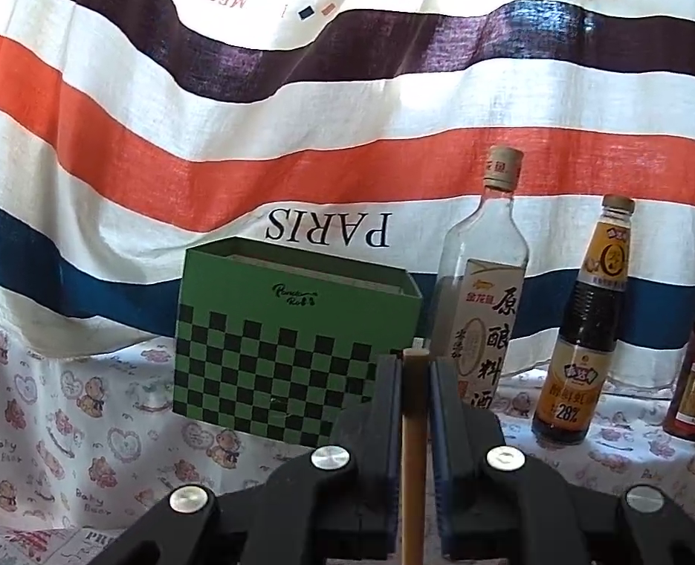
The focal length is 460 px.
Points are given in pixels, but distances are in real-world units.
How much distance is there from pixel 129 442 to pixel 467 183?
389mm

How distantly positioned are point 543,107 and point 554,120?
15 millimetres

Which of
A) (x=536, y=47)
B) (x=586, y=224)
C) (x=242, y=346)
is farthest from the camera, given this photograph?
(x=586, y=224)

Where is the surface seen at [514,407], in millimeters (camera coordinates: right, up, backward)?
(180, -140, -465)

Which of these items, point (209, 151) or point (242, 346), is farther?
point (209, 151)

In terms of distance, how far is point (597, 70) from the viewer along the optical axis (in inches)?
14.45

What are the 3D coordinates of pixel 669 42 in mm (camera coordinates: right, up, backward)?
(309, 234, -318)

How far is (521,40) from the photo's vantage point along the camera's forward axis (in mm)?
356

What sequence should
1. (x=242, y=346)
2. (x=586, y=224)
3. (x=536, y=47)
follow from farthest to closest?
(x=586, y=224) > (x=536, y=47) > (x=242, y=346)

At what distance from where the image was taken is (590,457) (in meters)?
0.365

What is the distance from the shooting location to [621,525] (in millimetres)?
59

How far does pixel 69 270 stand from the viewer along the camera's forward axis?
14.28 inches

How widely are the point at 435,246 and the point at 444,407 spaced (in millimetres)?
329

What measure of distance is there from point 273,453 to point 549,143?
1.200 ft

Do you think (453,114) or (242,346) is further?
(453,114)

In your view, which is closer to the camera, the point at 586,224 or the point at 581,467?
the point at 581,467

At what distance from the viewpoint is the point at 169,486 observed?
0.375m

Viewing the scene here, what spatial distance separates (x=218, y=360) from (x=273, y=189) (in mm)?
165

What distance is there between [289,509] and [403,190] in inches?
14.78

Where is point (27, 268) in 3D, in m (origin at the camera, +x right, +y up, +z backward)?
(-0.302, 0.007, -0.352)

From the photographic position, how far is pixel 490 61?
14.51 inches

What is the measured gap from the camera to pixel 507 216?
359mm

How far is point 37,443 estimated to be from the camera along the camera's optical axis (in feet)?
1.239
